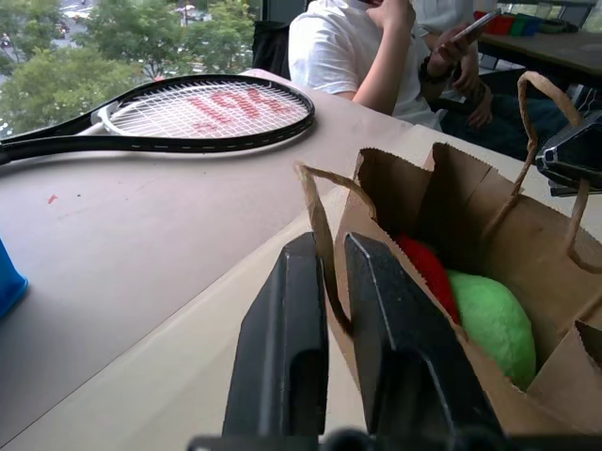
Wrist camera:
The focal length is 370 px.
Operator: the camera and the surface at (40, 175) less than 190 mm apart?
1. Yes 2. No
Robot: 2
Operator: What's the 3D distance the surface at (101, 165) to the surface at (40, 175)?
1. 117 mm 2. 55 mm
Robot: 2
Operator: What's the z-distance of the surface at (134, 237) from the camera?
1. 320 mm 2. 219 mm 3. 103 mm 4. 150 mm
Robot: 1
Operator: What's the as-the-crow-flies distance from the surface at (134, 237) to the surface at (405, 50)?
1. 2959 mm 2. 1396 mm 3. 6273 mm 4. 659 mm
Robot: 4
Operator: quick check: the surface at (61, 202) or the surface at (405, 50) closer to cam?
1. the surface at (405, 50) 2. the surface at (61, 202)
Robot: 2
